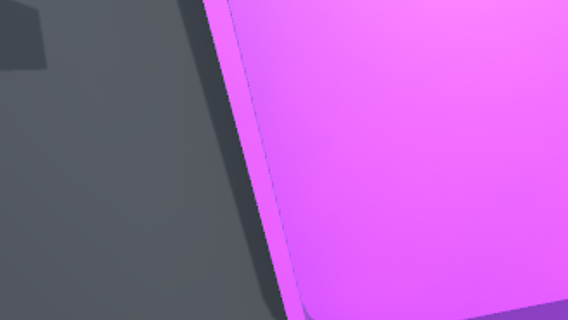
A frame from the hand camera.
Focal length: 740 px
Could you estimate how far the tray at (470, 125) is from the camera?
(a) 10.8 centimeters
(b) 22.8 centimeters
b
Could you estimate how far point (203, 45) is from the camera?
(a) 20.5 centimeters
(b) 34.1 centimeters
a
Could you estimate how far point (489, 75) is from the camera?
(a) 31.5 centimeters
(b) 15.2 centimeters
(c) 21.9 centimeters
(d) 45.3 centimeters
c
Could you estimate how far point (513, 189) is from the camera?
(a) 24.3 centimeters
(b) 13.1 centimeters
a
Could you estimate how far point (364, 222) is from the camera?
(a) 43.2 centimeters
(b) 13.7 centimeters
(c) 24.3 centimeters
(d) 76.9 centimeters
c
